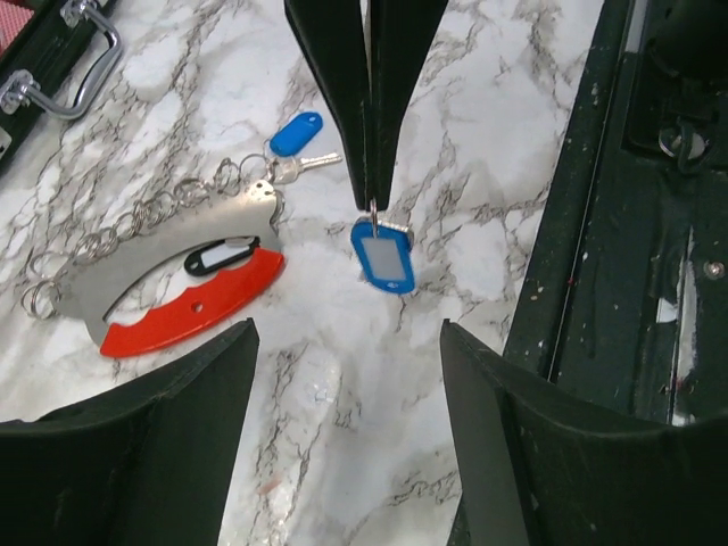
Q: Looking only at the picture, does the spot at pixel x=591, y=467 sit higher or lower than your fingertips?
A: Lower.
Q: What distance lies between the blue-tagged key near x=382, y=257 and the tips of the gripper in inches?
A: 1.7 inches.
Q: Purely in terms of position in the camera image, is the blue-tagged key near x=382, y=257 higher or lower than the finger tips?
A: Higher.
